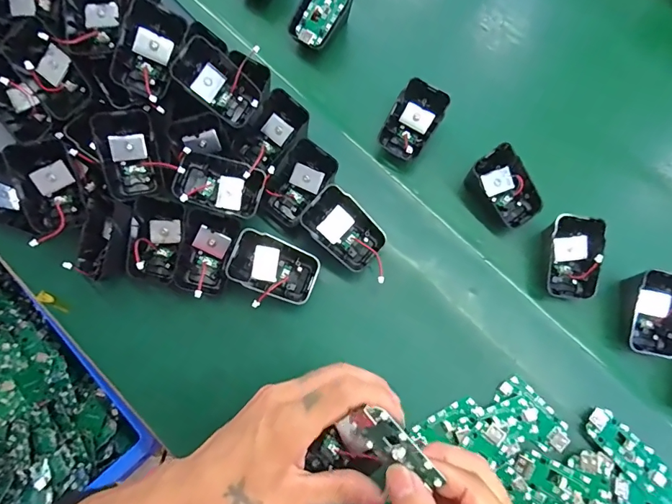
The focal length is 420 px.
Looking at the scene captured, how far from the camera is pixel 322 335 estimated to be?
0.368 m

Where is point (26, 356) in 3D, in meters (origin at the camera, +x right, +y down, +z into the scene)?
(-0.440, 0.148, 0.608)

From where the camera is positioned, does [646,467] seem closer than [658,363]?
Yes

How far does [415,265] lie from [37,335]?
0.579 m

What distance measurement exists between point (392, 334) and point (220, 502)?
186mm

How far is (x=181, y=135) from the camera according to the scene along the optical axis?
354 mm

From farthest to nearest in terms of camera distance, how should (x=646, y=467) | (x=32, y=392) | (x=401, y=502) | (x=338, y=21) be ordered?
(x=32, y=392)
(x=338, y=21)
(x=646, y=467)
(x=401, y=502)

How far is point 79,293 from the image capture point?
0.372 meters

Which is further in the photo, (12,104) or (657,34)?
(657,34)

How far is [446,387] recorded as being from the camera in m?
0.349

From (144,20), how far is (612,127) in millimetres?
566

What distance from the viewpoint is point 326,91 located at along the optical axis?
18.11 inches

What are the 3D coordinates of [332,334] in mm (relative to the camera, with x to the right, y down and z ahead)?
(-3, 72, 369)

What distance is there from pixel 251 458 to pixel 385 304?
0.175m

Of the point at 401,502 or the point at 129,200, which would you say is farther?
the point at 129,200

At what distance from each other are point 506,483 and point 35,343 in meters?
0.643

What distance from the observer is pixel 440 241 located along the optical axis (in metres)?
0.377

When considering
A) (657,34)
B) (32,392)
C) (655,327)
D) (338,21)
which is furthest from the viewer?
(32,392)

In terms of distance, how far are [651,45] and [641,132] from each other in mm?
109

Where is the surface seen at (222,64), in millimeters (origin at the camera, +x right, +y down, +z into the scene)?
(-95, -157, 356)

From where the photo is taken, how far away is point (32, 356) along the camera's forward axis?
1.997 feet

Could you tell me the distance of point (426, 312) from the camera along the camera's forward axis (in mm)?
363

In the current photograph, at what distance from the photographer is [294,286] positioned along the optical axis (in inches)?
14.11
